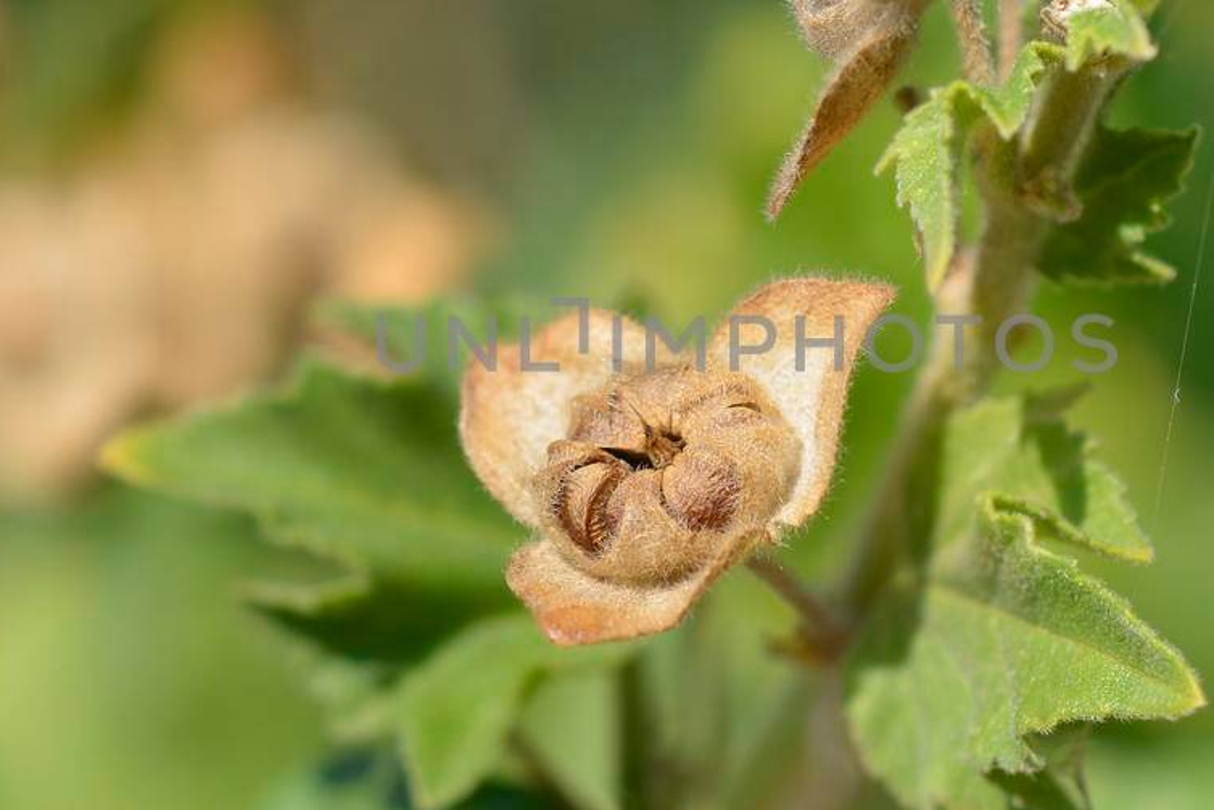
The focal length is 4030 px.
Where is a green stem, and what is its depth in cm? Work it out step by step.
Location: (1031, 194)
Edge pixels: (966, 382), (1097, 58)
Size in the image = sqrt((1097 - 966)^2 + (382 - 58)^2) = 349 px
Physical size ≈ 1.5 cm
Distance = focal length * physical size / size in the image = 4030 * 1.5 / 349 = 17.3 cm
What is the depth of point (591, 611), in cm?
17.0
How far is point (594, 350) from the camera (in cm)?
17.9
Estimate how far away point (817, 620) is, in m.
0.187
